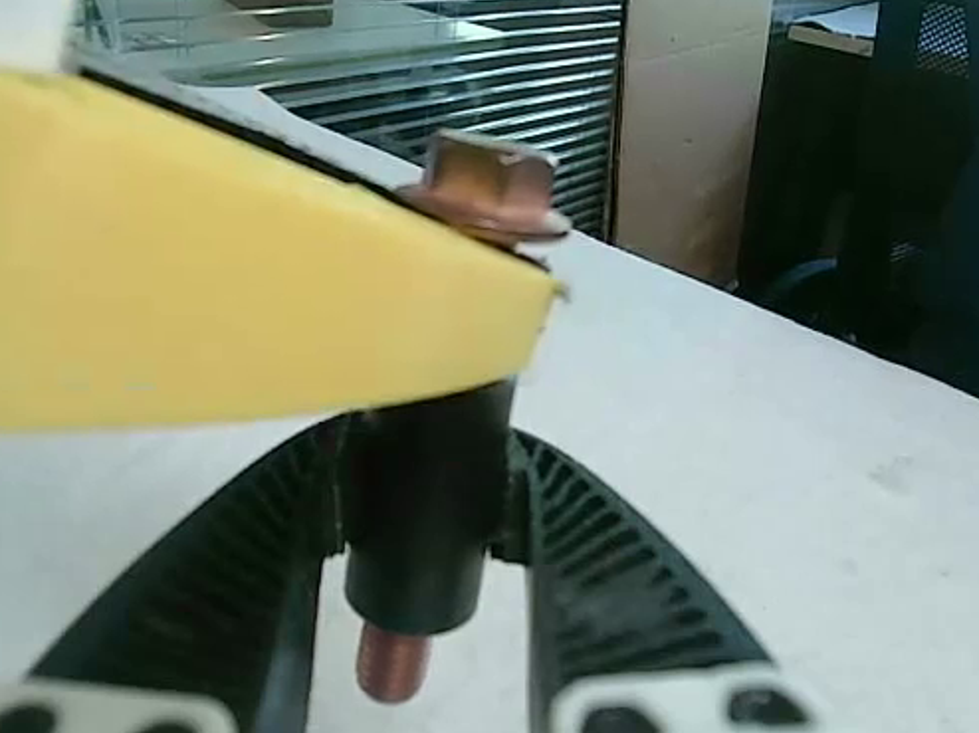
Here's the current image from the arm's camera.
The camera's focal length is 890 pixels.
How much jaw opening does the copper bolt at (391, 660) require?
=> 1.1cm
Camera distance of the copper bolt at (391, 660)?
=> 13.3cm
